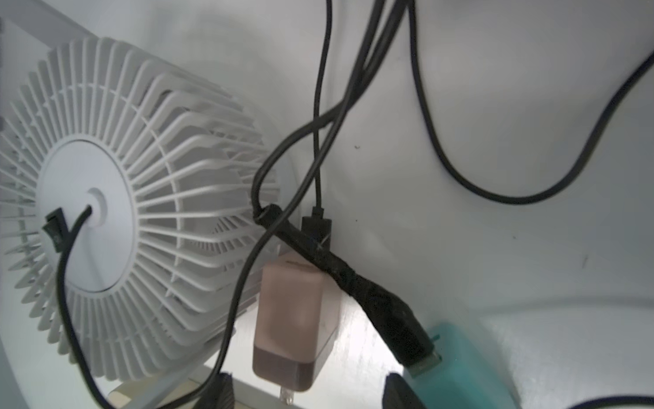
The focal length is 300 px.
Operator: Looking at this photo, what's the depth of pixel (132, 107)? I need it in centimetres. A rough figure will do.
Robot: 10
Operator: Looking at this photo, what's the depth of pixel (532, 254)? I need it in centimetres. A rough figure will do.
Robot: 12
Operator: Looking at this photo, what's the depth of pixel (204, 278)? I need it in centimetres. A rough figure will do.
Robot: 10
